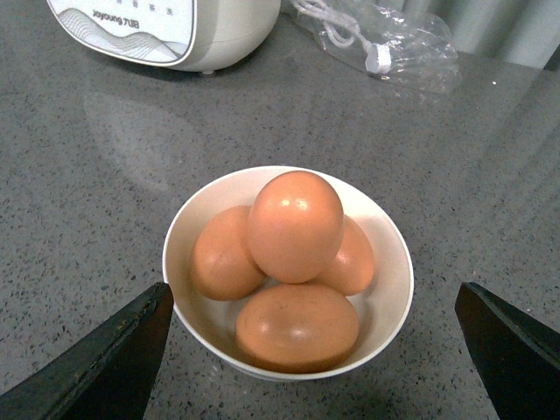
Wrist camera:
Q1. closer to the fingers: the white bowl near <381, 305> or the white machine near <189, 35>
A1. the white bowl

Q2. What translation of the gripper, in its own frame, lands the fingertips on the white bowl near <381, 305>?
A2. 4.1 cm to the right; 5.3 cm down; 4.9 cm forward

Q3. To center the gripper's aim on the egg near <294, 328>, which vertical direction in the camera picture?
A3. down

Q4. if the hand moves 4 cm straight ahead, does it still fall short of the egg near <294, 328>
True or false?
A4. false

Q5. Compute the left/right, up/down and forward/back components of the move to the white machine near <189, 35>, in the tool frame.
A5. 8.4 cm to the left; 5.5 cm up; 24.5 cm forward

